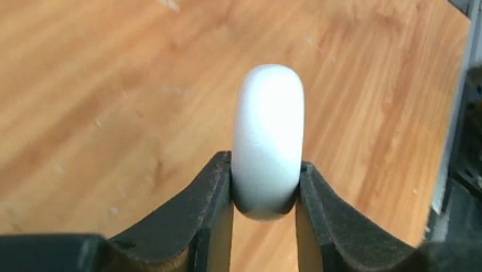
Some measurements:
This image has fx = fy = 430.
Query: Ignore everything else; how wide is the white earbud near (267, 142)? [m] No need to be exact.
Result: about 0.02 m
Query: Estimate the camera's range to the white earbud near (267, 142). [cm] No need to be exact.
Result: about 12 cm
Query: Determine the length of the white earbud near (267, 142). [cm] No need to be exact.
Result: about 4 cm
